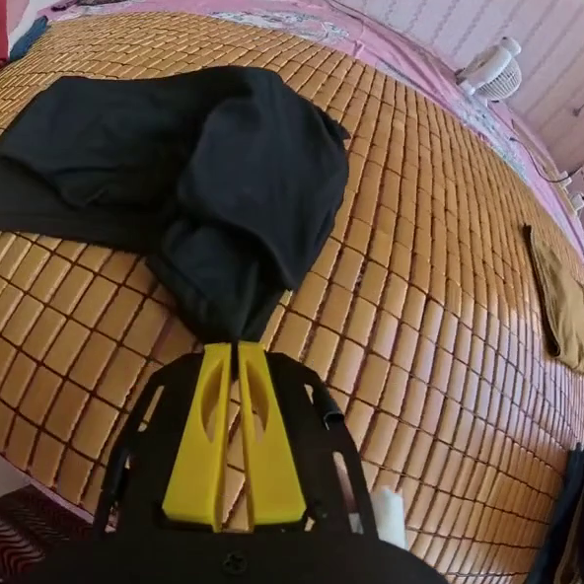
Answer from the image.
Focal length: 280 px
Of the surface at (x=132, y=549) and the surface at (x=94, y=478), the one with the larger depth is the surface at (x=94, y=478).
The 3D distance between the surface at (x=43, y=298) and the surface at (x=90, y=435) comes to 4.9 in.
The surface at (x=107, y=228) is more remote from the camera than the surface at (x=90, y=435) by 2.6 in.
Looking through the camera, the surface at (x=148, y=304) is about 7.9 in away.
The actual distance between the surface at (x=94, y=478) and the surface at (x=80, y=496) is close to 0.8 in.
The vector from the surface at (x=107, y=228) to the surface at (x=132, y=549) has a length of 9.9 in.
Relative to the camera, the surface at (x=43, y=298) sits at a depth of 6.8 in.
